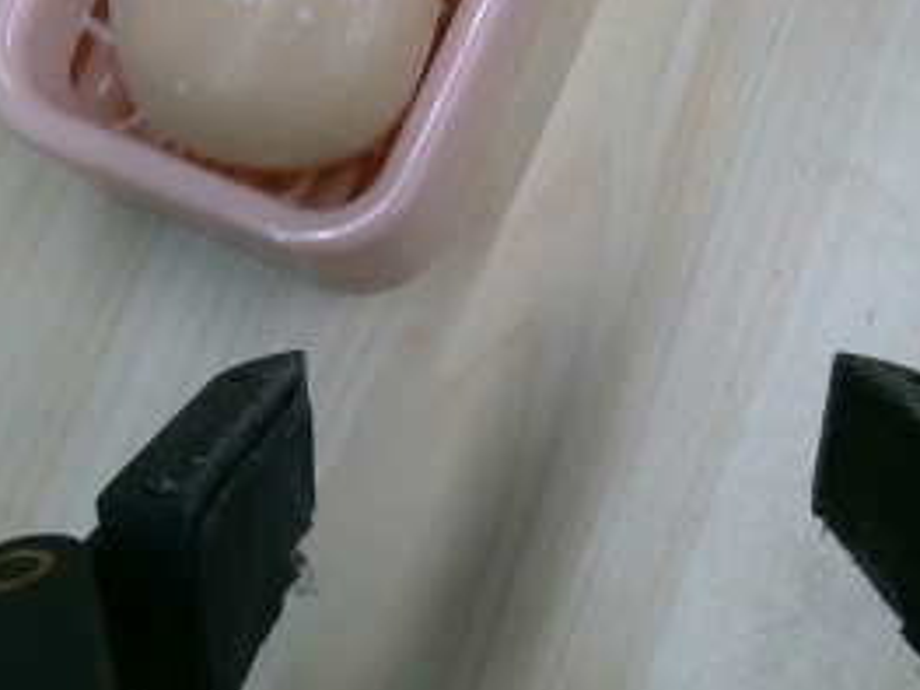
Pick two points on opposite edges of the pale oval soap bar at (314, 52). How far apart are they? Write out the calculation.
Physical size ~ 5.2 cm
Edge pixels: (117, 52), (428, 52)
Size in the image = 428 - 117 = 311 px
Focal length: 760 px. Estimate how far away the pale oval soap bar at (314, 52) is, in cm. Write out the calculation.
Distance = focal length * physical size / size in the image = 760 * 5.2 / 311 = 12.7 cm
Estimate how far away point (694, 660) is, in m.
0.156
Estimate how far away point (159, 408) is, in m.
0.160
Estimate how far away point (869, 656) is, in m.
0.155
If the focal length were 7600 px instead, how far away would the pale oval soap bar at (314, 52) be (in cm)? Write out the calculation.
Distance = focal length * physical size / size in the image = 7600 * 5.2 / 311 = 127.1 cm
